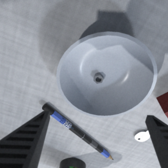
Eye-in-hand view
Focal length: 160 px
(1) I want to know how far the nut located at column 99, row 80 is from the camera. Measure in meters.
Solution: I'd say 0.174 meters.
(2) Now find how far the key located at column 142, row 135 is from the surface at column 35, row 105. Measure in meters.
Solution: Best guess: 0.150 meters.
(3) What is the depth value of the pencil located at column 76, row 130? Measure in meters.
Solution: Its depth is about 0.219 meters.
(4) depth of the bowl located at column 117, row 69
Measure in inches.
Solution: Roughly 6.6 inches from the viewpoint.
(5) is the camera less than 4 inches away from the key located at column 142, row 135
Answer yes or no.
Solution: no
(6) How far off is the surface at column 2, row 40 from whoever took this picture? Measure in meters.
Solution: Close to 0.161 meters.
